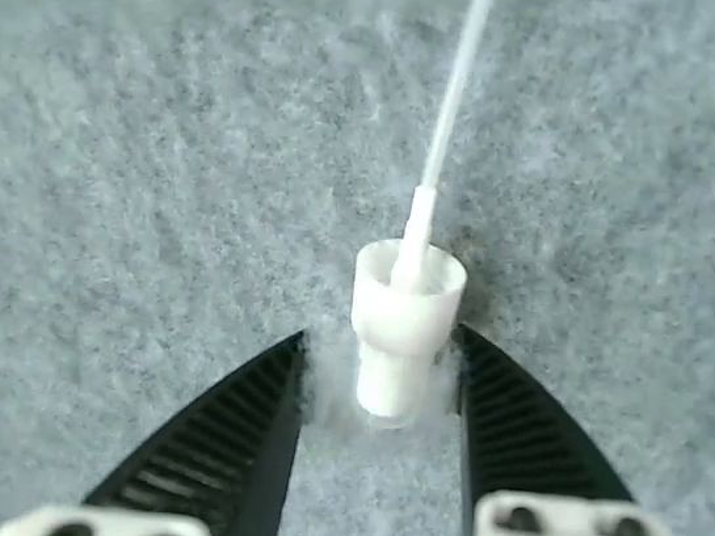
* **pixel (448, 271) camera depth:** 13.1 centimetres
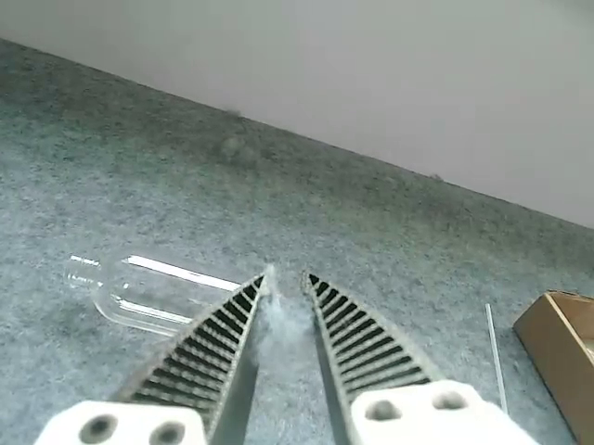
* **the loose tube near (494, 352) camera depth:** 30.7 centimetres
